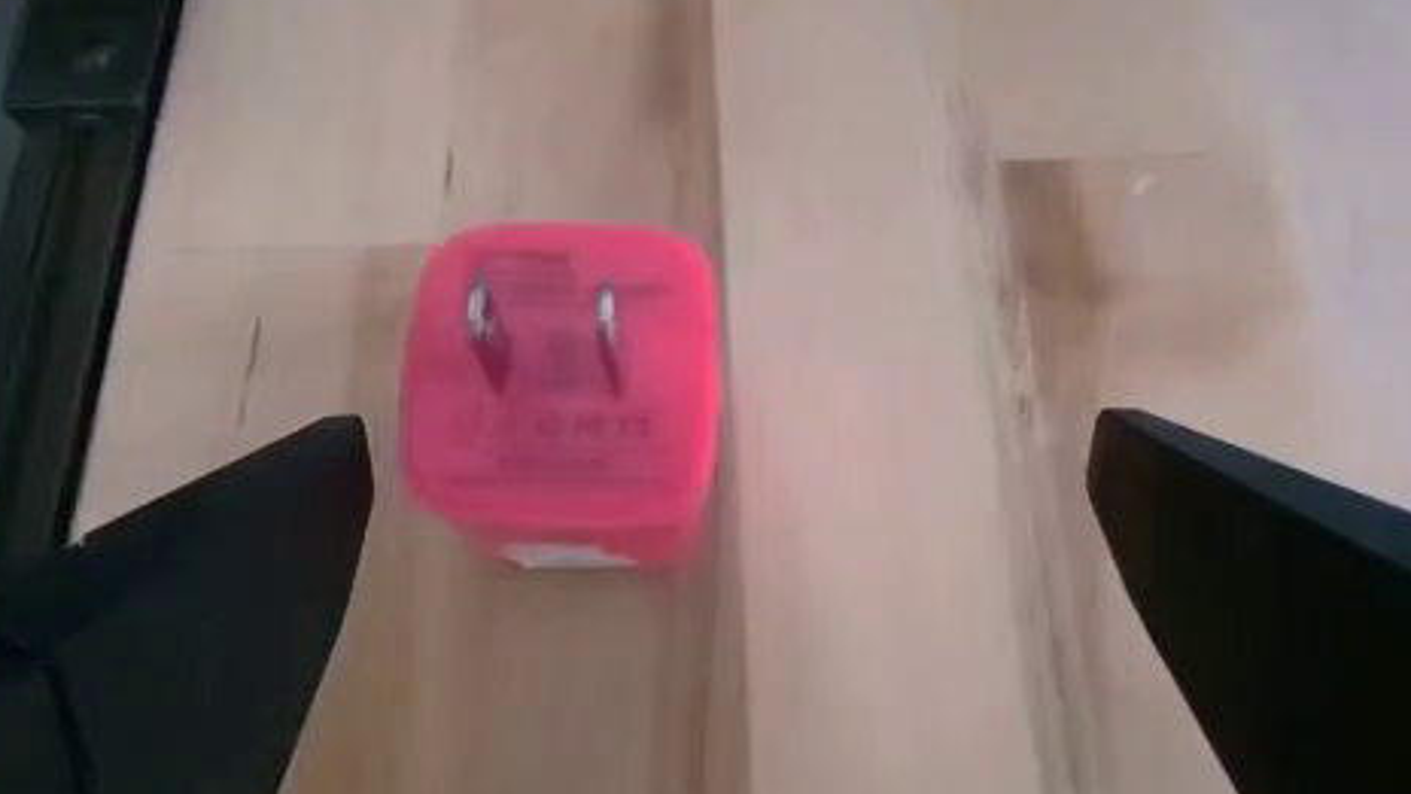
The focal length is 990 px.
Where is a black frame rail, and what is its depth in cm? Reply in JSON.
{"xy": [50, 342], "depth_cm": 15.0}
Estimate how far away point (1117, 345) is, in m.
0.15
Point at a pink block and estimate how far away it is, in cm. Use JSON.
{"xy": [564, 393], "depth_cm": 10.4}
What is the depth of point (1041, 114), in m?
0.16
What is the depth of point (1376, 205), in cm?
15.5
